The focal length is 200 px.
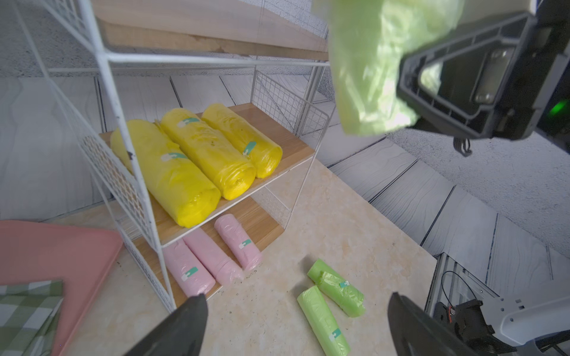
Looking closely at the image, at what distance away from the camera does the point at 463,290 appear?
616mm

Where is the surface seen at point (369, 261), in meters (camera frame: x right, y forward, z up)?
(0.223, 0.579, -0.196)

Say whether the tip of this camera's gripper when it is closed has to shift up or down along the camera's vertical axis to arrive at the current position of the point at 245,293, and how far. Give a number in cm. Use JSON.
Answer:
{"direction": "down", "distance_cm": 15.8}

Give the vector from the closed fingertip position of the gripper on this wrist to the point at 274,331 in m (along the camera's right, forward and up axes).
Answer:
(-0.036, 0.297, -0.212)

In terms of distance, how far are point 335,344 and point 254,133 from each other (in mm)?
378

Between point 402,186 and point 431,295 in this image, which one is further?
point 402,186

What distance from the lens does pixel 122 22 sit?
94 mm

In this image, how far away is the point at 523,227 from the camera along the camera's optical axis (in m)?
0.56

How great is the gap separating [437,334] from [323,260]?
1.593ft

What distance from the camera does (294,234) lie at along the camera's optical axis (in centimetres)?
55.8

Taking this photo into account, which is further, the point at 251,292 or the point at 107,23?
the point at 251,292

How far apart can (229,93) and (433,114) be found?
0.54 m

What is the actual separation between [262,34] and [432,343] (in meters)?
0.22

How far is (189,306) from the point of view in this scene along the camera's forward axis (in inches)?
3.17

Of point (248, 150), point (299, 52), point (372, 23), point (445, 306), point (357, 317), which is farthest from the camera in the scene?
point (445, 306)

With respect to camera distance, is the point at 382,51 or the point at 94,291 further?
the point at 94,291

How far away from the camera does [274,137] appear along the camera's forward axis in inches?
14.99

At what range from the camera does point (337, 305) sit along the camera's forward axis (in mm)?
466

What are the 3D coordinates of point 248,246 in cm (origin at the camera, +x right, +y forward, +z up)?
(-9.4, 43.0, -11.7)

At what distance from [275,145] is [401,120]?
18.9cm

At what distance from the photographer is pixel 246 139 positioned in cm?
27.8

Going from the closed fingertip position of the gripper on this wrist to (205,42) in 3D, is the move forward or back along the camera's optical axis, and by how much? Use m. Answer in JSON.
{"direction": "forward", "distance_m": 0.029}

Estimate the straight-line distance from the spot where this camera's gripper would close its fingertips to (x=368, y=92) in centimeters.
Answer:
10.2

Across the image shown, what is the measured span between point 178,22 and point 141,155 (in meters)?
0.14

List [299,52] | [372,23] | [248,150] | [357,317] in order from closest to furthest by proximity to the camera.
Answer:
[372,23] → [299,52] → [248,150] → [357,317]

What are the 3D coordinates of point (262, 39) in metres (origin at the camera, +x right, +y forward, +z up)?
(-0.025, 0.166, 0.116)

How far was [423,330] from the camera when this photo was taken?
69 mm
